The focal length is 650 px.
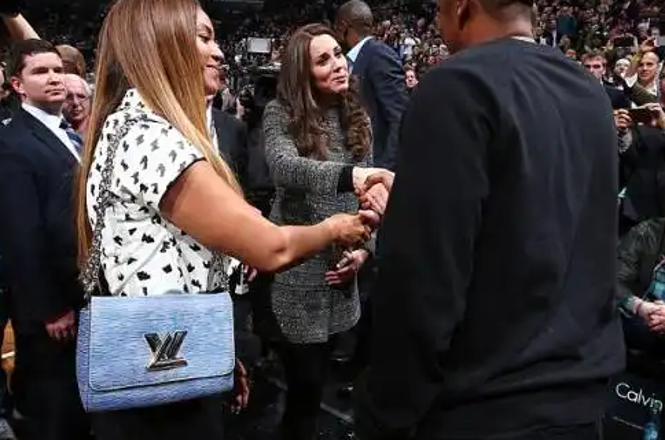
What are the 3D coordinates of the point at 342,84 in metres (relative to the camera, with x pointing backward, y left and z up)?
(-1.99, -0.03, 0.42)

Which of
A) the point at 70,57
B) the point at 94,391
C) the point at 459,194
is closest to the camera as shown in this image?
the point at 459,194

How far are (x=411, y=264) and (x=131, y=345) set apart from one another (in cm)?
57

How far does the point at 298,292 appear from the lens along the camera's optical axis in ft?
6.35

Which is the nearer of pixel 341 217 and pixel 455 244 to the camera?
pixel 455 244

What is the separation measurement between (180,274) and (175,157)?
0.79ft

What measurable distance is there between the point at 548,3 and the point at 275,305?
590 inches

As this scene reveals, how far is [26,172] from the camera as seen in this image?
207cm

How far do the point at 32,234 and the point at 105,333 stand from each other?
39.3 inches

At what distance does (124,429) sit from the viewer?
1289 mm

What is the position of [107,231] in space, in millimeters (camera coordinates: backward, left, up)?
(-1256, 424, -20)

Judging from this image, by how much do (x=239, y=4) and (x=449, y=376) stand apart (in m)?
35.7

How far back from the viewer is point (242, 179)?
10.0ft

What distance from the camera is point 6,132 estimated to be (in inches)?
84.4

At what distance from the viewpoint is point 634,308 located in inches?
101

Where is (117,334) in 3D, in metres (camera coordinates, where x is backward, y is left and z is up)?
(-1.22, 0.39, -0.21)

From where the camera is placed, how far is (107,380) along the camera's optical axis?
122 centimetres

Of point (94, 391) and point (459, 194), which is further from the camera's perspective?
point (94, 391)

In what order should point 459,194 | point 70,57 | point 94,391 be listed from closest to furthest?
point 459,194 < point 94,391 < point 70,57

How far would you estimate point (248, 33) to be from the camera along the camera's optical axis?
2837 centimetres

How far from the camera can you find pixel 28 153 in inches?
82.1

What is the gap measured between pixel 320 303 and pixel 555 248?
1.05m

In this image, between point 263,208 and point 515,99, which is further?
point 263,208
